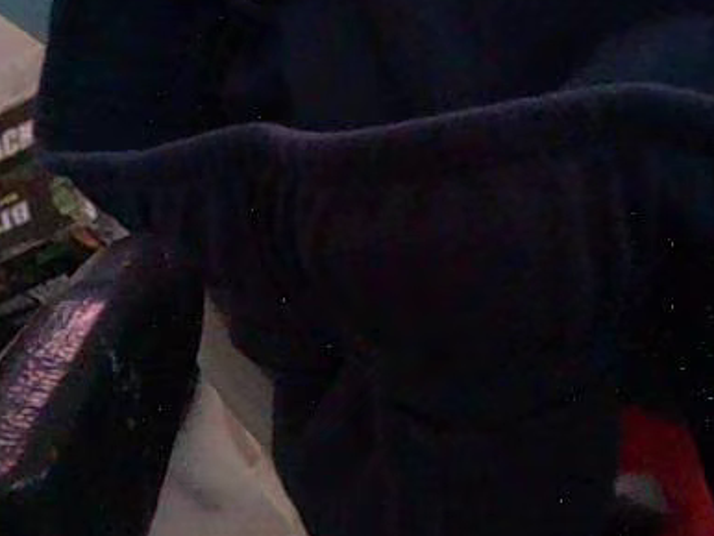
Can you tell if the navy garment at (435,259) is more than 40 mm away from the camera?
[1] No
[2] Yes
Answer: 2
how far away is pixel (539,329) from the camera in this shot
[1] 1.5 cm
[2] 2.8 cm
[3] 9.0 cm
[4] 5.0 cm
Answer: 3
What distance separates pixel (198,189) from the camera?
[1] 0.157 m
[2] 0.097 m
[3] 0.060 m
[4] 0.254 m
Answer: 2
